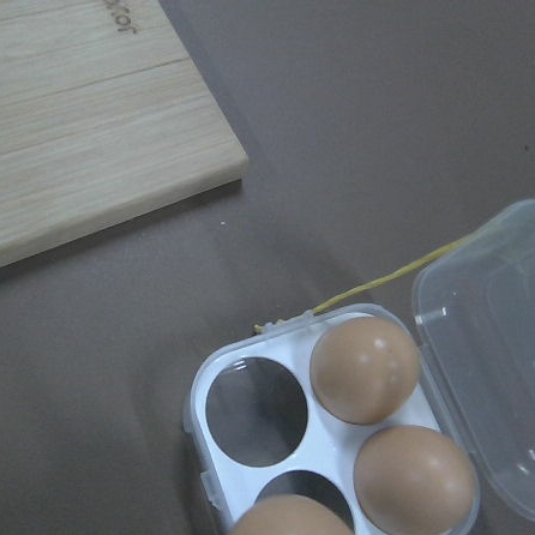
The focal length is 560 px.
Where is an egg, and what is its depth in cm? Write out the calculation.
Location: (366, 366)
Edge pixels: (324, 407), (402, 329)
Span in the image = √((402 - 324)² + (407 - 329)²) = 110 px
Real span ≈ 4.4 cm
Depth = focal length × real span / span in the image = 560 × 4.4 / 110 = 22.4 cm
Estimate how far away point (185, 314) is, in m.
0.256
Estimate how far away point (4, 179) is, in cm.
23.7
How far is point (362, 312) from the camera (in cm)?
24.1
